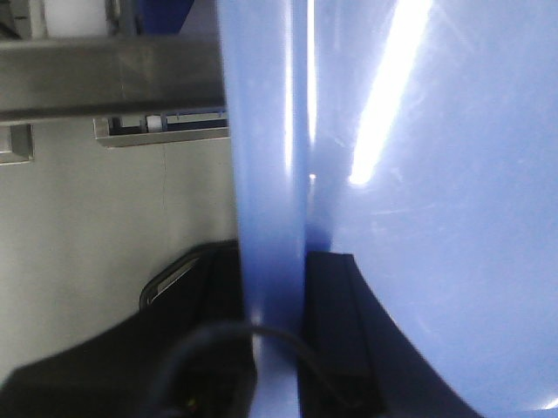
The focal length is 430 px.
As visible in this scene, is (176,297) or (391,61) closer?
(176,297)

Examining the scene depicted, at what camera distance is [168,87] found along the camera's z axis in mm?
192

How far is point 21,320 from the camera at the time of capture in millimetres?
1051

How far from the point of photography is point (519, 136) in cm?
12.6

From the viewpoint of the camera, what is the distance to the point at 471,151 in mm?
121

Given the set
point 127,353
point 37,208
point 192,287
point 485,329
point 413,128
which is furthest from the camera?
point 37,208

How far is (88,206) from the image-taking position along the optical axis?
3.105ft

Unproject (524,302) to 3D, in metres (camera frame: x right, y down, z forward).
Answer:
(0.094, 0.042, 0.161)

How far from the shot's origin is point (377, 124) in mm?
119

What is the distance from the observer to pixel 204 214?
100.5 centimetres

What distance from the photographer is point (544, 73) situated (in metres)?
0.123

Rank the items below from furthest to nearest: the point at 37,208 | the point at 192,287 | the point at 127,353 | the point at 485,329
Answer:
the point at 37,208, the point at 485,329, the point at 192,287, the point at 127,353

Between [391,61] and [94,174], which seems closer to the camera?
[391,61]

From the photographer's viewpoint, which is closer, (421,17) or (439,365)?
(421,17)

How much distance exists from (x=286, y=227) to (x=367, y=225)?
0.043m

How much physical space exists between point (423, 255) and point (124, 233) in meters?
0.899

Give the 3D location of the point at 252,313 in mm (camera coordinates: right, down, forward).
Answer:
(-3, 26, 91)

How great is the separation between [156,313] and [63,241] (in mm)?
965

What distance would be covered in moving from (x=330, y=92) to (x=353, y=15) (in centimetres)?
2.2

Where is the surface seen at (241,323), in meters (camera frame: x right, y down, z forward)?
(-0.005, 0.027, 0.086)

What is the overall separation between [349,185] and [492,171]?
0.138 ft

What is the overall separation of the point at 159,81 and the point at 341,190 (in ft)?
0.352

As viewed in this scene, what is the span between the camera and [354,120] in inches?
4.60
